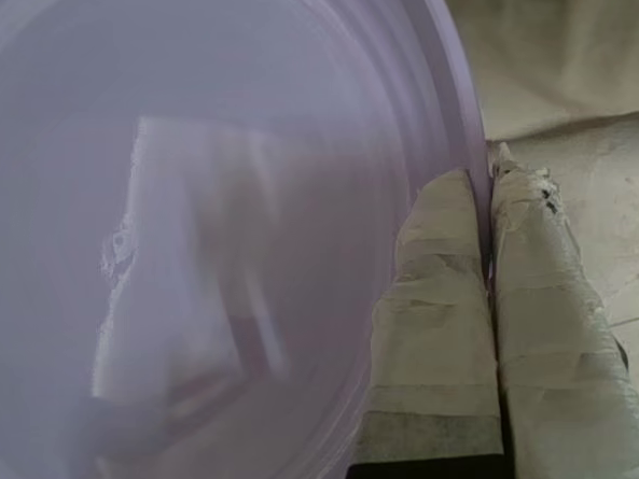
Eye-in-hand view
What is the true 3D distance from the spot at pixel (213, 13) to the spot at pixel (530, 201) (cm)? 10 centimetres
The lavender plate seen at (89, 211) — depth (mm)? 196 millimetres
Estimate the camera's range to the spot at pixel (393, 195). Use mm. 156 millimetres
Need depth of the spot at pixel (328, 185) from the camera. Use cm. 17 centimetres
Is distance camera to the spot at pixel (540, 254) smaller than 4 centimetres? no
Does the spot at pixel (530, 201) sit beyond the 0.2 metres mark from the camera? no
